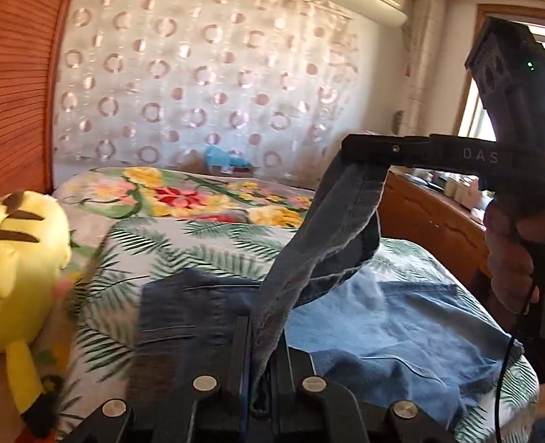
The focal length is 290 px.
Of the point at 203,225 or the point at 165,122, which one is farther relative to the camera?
the point at 165,122

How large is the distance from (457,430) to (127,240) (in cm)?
47.7

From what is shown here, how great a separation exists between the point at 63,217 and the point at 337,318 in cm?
60.1

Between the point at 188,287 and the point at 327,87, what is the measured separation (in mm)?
2182

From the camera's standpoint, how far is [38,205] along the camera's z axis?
0.480 metres

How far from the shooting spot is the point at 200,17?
1.597 meters

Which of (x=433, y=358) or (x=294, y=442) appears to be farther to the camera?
(x=433, y=358)

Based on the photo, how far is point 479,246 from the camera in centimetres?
124.5

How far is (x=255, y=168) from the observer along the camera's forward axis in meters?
2.221

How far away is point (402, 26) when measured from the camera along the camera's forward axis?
1987 mm

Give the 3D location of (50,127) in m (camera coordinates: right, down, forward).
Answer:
(-0.860, -0.404, 0.878)

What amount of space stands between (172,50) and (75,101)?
0.735 metres

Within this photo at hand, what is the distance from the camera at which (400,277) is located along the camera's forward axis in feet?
1.577

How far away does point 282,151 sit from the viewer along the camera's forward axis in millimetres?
2226

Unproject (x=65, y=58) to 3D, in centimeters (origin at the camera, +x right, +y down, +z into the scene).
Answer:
(-134.5, -115.0, 138.8)

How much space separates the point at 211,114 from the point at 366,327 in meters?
1.934

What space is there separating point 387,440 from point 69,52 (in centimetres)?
225.5

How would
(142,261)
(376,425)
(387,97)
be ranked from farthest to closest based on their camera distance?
1. (387,97)
2. (142,261)
3. (376,425)

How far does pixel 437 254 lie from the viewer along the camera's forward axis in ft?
4.959

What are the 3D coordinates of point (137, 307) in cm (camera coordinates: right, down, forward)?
(-14.2, 8.8, 27.8)

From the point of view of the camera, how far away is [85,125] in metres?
1.664

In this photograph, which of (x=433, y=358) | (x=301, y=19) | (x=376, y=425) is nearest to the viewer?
(x=376, y=425)

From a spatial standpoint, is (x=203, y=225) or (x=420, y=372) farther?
(x=203, y=225)
